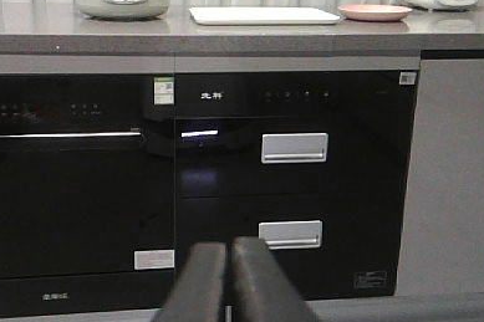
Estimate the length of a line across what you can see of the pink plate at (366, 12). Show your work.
Real size ~ 18.3 cm
Edges: (340, 12), (409, 12)
Size in the image = 409 - 340 = 69 px
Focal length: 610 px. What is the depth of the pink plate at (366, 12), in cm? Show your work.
Depth = focal length * real size / size in the image = 610 * 18.3 / 69 = 161.8 cm
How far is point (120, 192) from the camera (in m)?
1.477
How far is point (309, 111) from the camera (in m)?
1.481
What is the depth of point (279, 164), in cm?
151.5
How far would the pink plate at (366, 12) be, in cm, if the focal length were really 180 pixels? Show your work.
Depth = focal length * real size / size in the image = 180 * 18.3 / 69 = 47.7 cm
